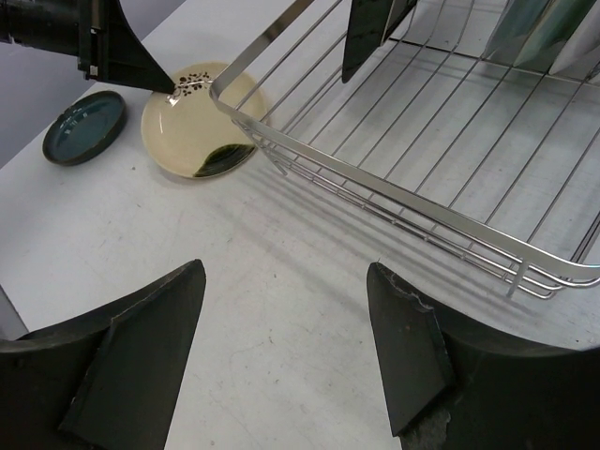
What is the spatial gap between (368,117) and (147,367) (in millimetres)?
354

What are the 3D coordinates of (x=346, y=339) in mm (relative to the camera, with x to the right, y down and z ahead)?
(36, 85, 285)

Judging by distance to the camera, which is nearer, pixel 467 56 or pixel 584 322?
pixel 584 322

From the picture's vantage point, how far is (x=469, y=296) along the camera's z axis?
274 mm

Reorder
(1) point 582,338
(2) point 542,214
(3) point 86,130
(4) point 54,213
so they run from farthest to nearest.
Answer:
(3) point 86,130, (4) point 54,213, (2) point 542,214, (1) point 582,338

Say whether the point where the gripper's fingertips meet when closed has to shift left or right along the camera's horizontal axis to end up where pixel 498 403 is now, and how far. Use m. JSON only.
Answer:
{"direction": "right", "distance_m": 0.037}

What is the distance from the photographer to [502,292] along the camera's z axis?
10.58 inches

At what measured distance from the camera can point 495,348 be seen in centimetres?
6.7

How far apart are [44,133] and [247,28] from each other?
1.211 feet

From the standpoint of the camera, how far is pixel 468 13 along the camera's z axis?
0.427 meters

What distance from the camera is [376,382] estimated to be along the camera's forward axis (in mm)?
264

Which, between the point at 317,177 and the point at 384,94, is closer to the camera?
the point at 317,177

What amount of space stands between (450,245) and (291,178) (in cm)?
17.1

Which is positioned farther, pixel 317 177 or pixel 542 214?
pixel 317 177

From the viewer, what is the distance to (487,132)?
33.8cm

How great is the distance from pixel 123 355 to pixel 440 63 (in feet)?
1.408

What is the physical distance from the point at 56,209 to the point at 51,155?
0.347 ft

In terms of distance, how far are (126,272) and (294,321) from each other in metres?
0.201

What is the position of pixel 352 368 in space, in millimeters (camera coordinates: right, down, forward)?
(39, 103, 273)

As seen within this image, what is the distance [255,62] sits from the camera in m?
0.507

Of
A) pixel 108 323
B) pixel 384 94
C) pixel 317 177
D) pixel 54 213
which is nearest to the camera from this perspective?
pixel 108 323

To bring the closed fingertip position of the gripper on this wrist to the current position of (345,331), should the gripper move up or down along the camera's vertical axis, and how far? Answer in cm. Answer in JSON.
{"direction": "down", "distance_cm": 6.3}

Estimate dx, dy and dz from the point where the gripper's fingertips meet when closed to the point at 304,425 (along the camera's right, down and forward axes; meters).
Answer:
(0.009, 0.124, 0.115)

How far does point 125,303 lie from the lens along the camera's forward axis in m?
0.098

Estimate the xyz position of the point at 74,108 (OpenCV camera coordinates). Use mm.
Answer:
(-355, -192, 571)

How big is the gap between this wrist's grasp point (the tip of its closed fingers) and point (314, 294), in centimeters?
16.7

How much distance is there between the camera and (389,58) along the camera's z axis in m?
0.429
